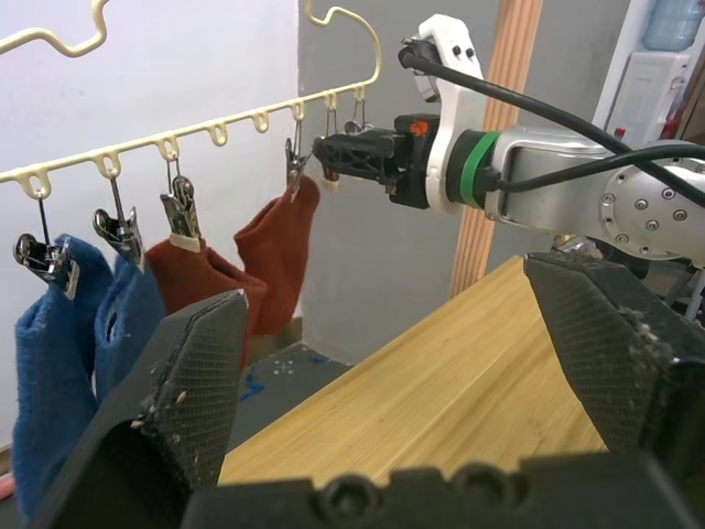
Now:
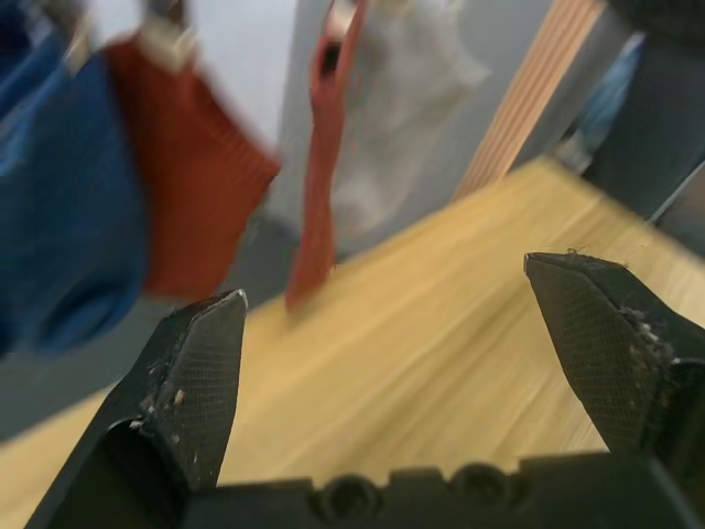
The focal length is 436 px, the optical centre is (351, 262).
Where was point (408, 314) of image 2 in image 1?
[385, 405]
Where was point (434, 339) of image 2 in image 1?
[410, 423]
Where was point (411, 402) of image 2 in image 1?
hidden
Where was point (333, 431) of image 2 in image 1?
hidden
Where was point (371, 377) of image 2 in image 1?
[356, 462]
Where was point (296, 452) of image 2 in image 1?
out of view
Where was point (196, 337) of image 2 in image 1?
on the gripper
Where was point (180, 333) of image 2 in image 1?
on the gripper
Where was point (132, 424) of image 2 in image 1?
on the gripper
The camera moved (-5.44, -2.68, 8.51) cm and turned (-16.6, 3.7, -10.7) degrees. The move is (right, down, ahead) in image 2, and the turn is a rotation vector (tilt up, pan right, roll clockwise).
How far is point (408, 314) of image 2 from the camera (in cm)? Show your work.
In image 1: (385, 405)
Lens distortion: small
Without the rotation = (385, 405) rotated by (16.6, -3.7, 10.7) degrees = (341, 275)
Parallax in x = 341 - 408 = -67 px
Pixels from centre = 341 - 351 = -10 px
Depth = (focal length * move right - pixels from centre * move ahead) / parallax = (436 * (-5.44) - (-10) * 8.51) / (-67) = (-2371.84 - (-85.1)) / (-67) = -2286.74 / (-67) = 34.1 cm
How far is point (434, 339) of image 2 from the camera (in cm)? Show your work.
In image 1: (410, 423)
Lens distortion: small
Without the rotation = (410, 423) rotated by (16.6, -3.7, 10.7) degrees = (361, 295)
Parallax in x = 361 - 434 = -73 px
Pixels from centre = 361 - 351 = 10 px
Depth = (focal length * move right - pixels from centre * move ahead) / parallax = (436 * (-5.44) - 10 * 8.51) / (-73) = (-2371.84 - 85.1) / (-73) = -2456.94 / (-73) = 33.7 cm
